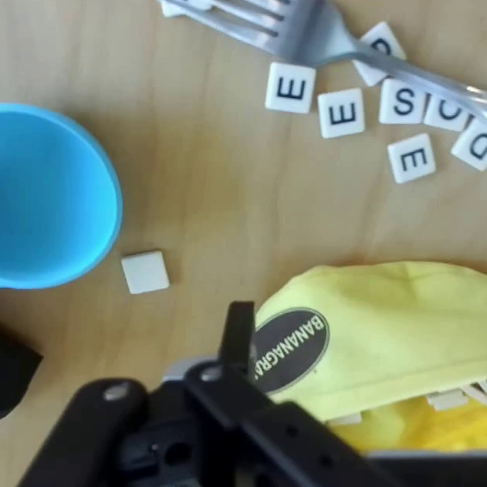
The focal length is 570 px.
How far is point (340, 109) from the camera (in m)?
0.240
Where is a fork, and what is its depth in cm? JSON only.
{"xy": [317, 26], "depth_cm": 22.4}
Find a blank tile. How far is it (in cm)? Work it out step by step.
Pixel: (146, 272)
Opposite edges: (123, 277), (166, 267)
Apparent size = sqrt((166 - 123)^2 + (277 - 267)^2) = 44 px
Physical size ≈ 2.0 cm
Depth = focal length * physical size / apparent size = 570 * 2.0 / 44 = 25.9 cm
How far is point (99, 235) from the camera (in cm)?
22.6
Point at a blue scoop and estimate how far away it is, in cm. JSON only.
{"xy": [20, 196], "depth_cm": 23.7}
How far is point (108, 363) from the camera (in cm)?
28.5
